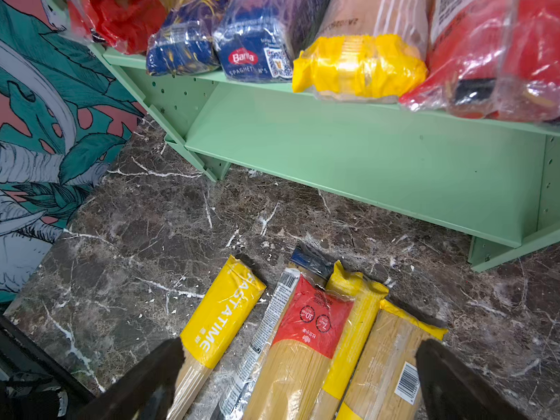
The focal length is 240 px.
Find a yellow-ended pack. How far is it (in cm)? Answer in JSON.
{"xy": [229, 301], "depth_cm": 38.7}
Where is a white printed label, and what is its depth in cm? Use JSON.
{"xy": [407, 390], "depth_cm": 29.8}
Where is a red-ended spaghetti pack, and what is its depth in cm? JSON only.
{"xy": [502, 57], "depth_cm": 10.5}
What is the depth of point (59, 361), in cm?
43.9
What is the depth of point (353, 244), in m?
0.411
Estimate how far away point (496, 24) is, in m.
0.104
